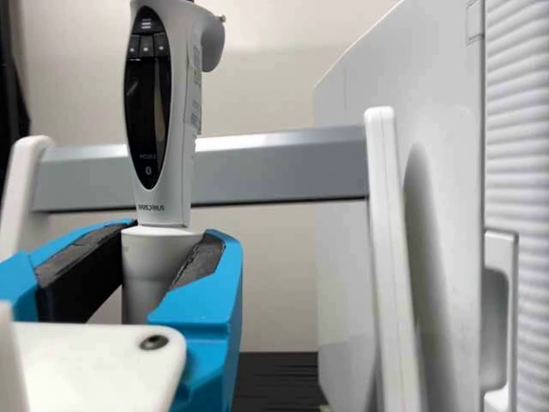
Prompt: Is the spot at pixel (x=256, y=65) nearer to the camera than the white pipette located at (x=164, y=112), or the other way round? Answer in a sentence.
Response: The white pipette located at (x=164, y=112) is in front.

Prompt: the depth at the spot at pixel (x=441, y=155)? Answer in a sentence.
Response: It's 24.0 cm away.

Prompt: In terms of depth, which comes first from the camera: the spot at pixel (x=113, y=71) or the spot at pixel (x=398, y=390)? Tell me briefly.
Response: The spot at pixel (x=398, y=390), it seems.

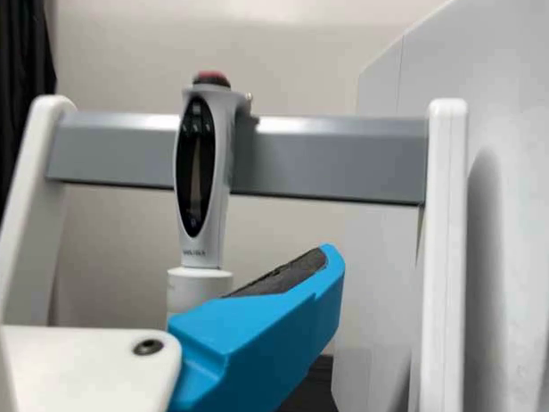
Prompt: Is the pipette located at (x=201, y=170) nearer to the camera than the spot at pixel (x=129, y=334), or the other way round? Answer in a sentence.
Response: The spot at pixel (x=129, y=334) is in front.

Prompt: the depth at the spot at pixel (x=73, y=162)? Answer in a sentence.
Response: It's 26.7 cm away.

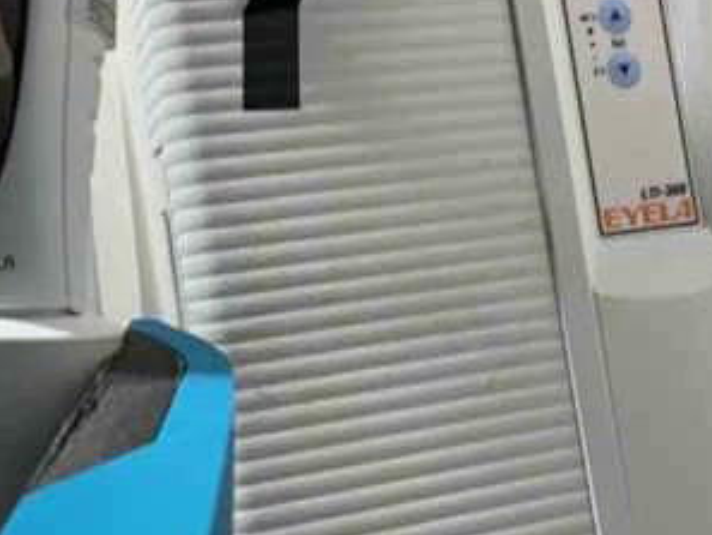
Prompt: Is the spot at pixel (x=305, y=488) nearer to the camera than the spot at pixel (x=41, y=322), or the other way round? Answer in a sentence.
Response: The spot at pixel (x=41, y=322) is in front.

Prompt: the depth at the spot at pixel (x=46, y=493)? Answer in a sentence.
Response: It's 8.5 cm away.

